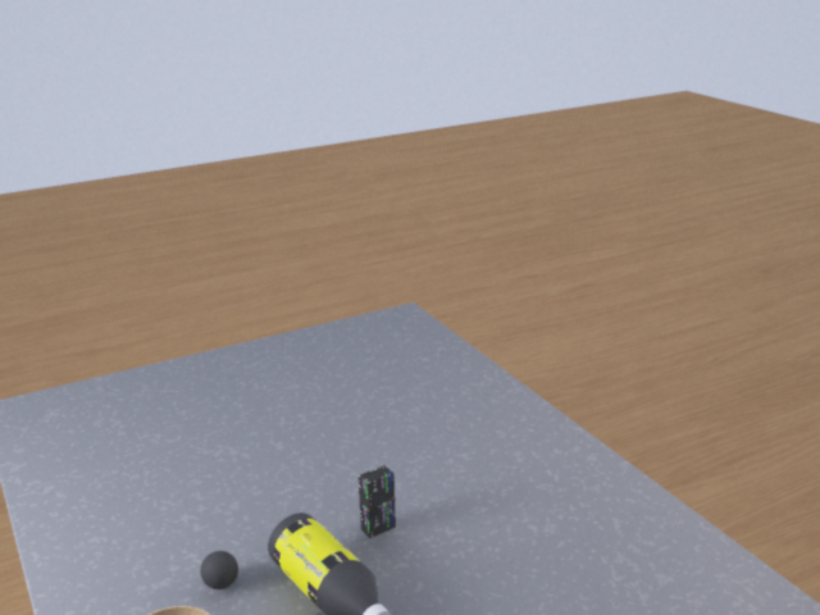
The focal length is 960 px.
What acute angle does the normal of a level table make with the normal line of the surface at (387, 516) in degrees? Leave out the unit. 90
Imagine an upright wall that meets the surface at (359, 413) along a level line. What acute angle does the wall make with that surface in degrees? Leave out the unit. 90
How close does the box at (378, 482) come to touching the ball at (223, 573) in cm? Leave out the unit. 16
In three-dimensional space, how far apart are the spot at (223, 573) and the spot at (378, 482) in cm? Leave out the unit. 21
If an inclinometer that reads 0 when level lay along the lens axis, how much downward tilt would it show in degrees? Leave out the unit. 24
